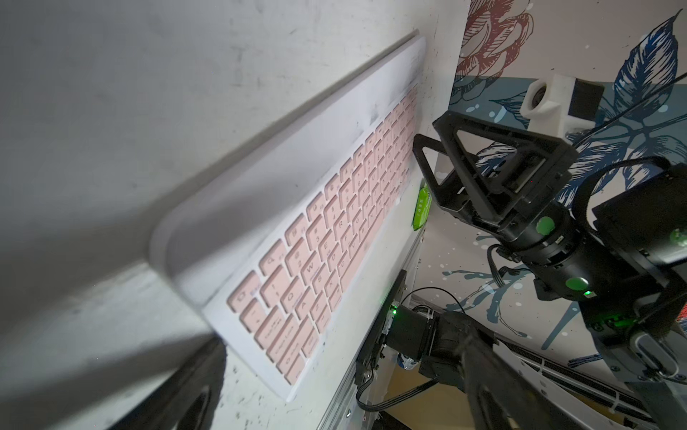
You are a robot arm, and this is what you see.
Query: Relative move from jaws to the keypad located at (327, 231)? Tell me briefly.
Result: 0.9 centimeters to the left, 1.1 centimeters up and 6.3 centimeters forward, gripper frame.
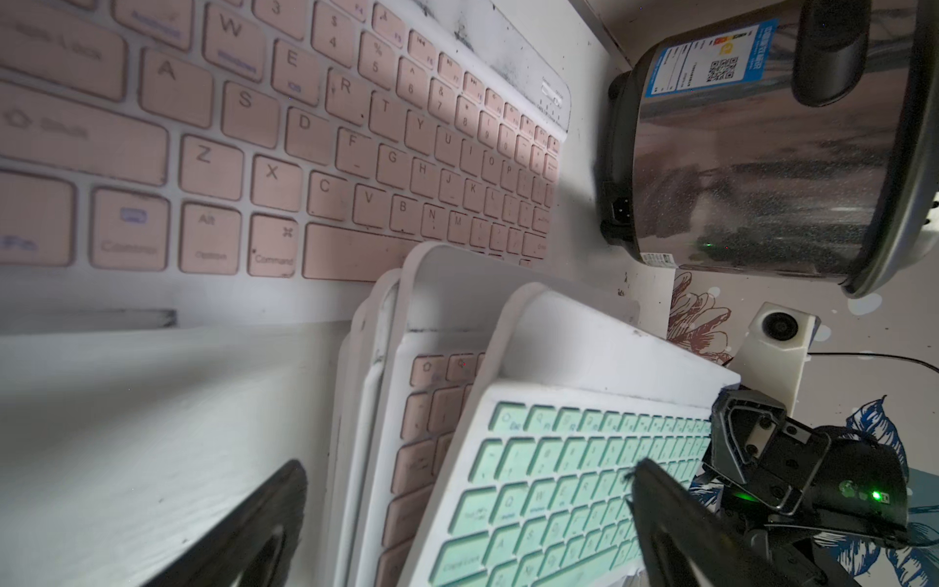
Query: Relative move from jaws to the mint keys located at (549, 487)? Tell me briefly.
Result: 3.0 centimeters to the right, 2.8 centimeters down and 1.5 centimeters forward, gripper frame.
